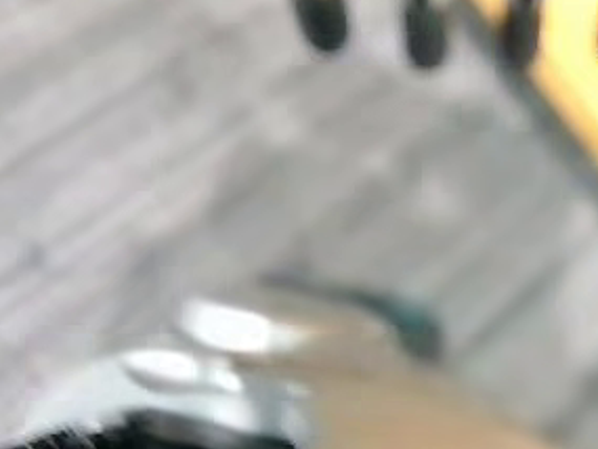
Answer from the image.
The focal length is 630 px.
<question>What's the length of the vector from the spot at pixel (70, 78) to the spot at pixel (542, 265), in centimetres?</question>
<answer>45.6</answer>
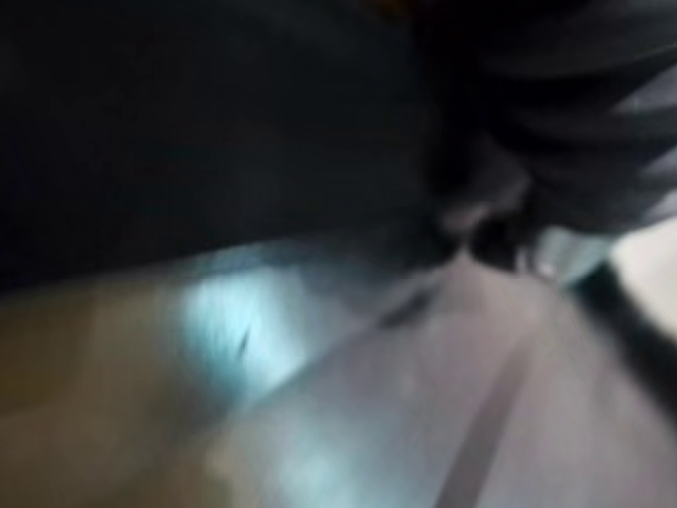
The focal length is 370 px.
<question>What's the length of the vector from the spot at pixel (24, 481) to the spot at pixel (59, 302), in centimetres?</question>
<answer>3.2</answer>
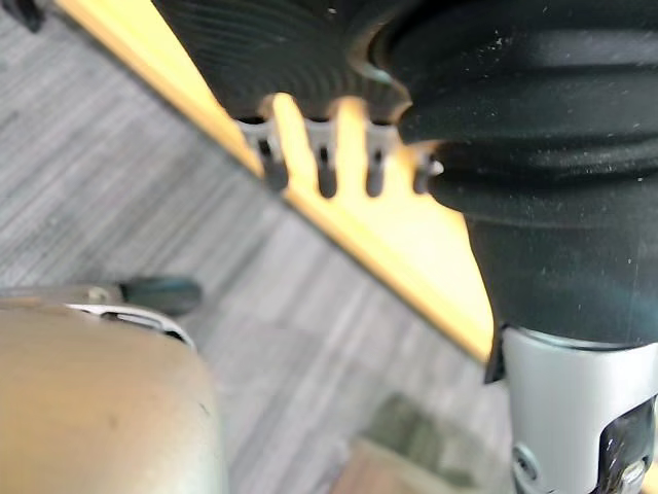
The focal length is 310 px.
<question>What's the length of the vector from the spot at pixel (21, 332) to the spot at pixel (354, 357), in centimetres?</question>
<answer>53.7</answer>
